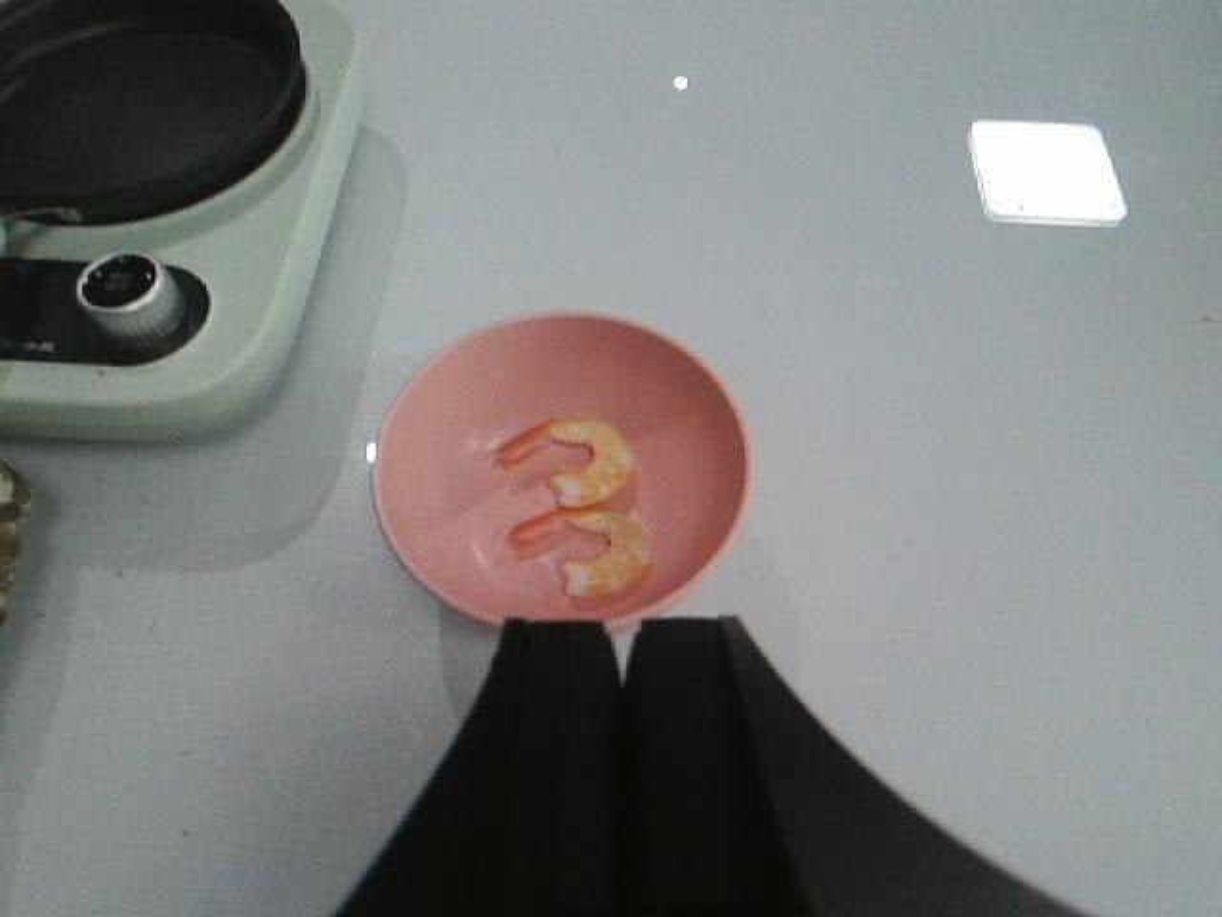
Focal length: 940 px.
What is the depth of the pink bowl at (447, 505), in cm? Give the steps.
True size ≈ 13.3 cm
Edge pixels: (375, 462), (749, 474)
Size in the image = √((749 − 375)² + (474 − 462)²) = 374 px
Distance from the camera = focal length × true size ÷ size in the image = 940 × 13.3 ÷ 374 = 33.4 cm
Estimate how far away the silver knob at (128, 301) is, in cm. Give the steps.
True size ≈ 3.1 cm
Edge pixels: (101, 329), (163, 266)
Size in the image = √((163 − 101)² + (329 − 266)²) = 88 px
Distance from the camera = focal length × true size ÷ size in the image = 940 × 3.1 ÷ 88 = 33.1 cm
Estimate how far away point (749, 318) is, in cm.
44.5
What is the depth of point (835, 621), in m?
0.37
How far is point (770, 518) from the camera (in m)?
0.39
